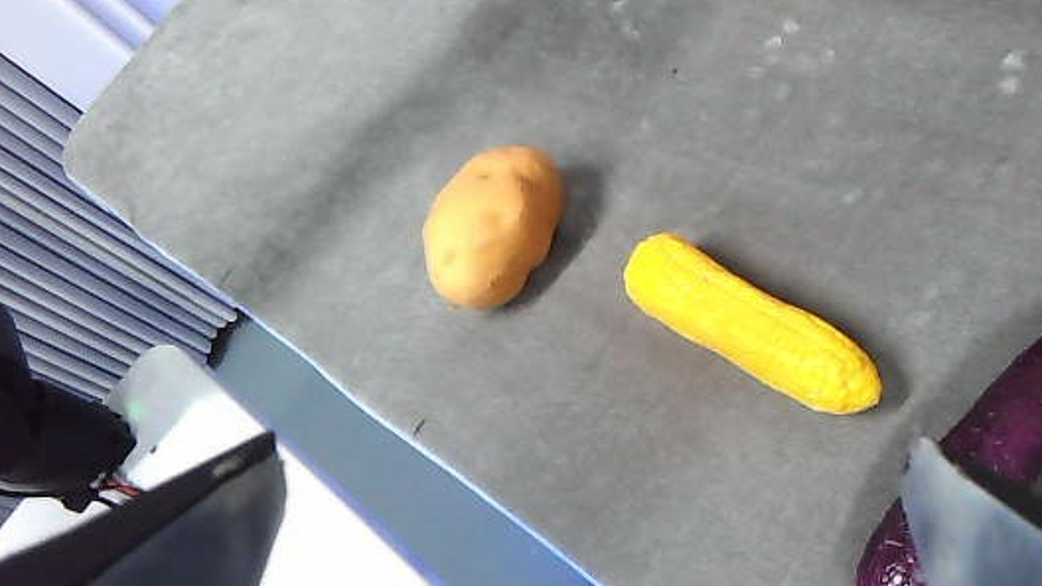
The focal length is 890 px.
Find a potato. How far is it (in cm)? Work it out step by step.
Location: (494, 225)
Edges: (438, 295), (547, 154)
Apparent size = √((547 - 438)² + (295 - 154)²) = 178 px
Real size ≈ 9.3 cm
Distance from the camera = focal length × real size / apparent size = 890 × 9.3 / 178 = 46.5 cm
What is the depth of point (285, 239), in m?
0.589
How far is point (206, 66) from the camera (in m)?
0.740
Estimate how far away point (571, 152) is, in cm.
51.4
